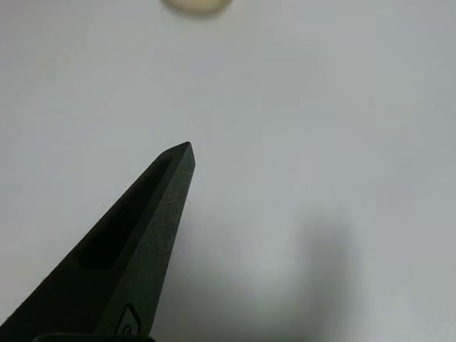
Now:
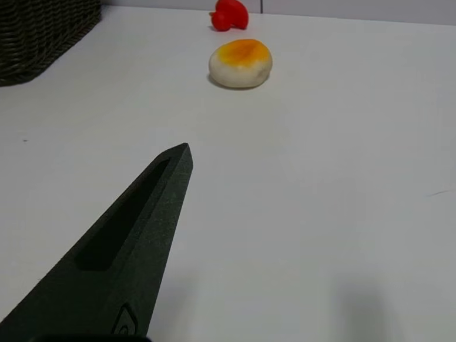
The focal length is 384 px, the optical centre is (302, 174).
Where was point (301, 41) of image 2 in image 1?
out of view
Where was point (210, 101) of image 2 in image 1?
[164, 33]
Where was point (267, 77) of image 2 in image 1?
[230, 1]
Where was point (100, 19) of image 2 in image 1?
out of view
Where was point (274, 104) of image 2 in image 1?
[238, 40]
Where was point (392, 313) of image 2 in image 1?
[349, 305]
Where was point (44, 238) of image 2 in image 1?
out of view
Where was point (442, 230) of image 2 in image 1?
[405, 210]
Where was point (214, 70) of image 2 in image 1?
out of view
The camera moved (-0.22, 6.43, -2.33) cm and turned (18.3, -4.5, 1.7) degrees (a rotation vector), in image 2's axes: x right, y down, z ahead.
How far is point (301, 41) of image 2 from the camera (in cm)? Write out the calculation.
In image 1: out of view, so can't triangulate
Depth ≈ 52.0 cm
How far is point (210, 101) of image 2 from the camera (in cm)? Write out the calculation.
In image 1: (164, 33)
Lens distortion: small
Without the rotation = (164, 33) rotated by (-18.3, 4.5, -1.7) degrees = (202, 167)
Parallax in y = 167 - 101 = 66 px
Pixels from centre = 167 - 174 = -7 px
Depth = (focal length · move down - pixels from centre · move ahead) / parallax = (384 · 6.43 - (-7) · (-2.33)) / 66 = (2469.12 - 16.31) / 66 = 2452.81 / 66 = 37.2 cm
